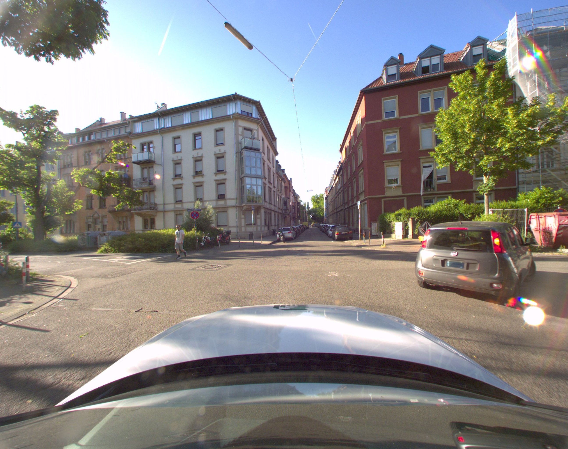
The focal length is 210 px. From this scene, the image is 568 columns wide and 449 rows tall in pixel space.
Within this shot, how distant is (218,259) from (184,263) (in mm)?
1490

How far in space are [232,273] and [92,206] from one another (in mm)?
38830

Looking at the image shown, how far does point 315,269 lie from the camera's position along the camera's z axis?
706 centimetres

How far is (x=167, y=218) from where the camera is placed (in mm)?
28192

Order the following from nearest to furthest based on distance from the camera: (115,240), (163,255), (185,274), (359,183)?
(185,274)
(163,255)
(115,240)
(359,183)

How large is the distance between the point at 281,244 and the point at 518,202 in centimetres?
1743

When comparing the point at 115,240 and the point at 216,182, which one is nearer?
the point at 115,240

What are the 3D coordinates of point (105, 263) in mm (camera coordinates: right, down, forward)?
(-9555, 2058, 11115)

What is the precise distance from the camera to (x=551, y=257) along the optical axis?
8.38 meters

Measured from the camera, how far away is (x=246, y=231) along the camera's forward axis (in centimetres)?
2561

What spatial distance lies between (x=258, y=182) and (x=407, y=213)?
1697 cm

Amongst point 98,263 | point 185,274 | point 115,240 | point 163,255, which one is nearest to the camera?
point 185,274

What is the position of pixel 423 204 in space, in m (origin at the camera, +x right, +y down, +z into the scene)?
(12.63, -1.75, 19.89)

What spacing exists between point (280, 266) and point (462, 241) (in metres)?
5.34

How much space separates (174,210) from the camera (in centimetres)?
2765

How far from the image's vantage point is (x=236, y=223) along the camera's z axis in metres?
25.3

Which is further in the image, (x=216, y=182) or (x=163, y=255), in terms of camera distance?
(x=216, y=182)

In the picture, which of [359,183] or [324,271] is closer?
[324,271]

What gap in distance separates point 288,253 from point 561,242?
12.6 metres

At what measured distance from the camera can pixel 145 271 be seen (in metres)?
8.40

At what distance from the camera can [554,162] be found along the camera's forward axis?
52.5 feet

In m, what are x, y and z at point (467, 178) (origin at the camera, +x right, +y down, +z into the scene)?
(15.98, -3.91, 18.96)

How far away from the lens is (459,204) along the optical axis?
641 inches
